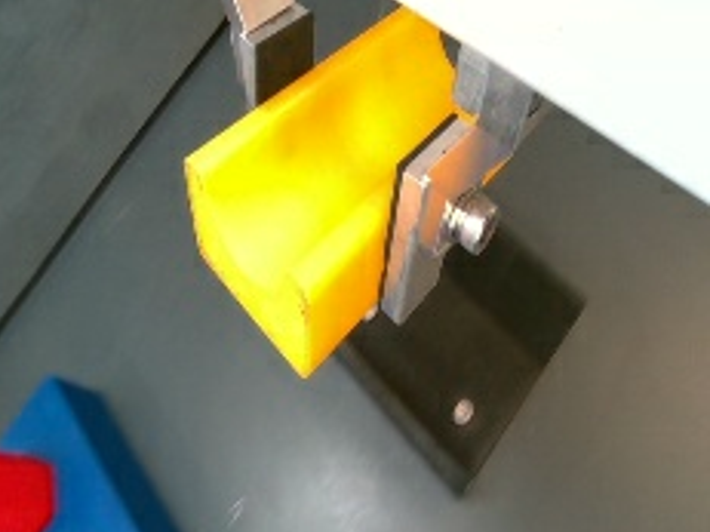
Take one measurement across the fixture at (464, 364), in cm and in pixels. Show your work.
Actual size ≈ 11.0 cm
Endpoints: (395, 423), (562, 281)
Apparent size = √((562 - 395)² + (423 - 281)²) = 219 px
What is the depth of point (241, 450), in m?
0.327
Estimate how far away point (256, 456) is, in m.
0.323
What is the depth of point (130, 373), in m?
0.362
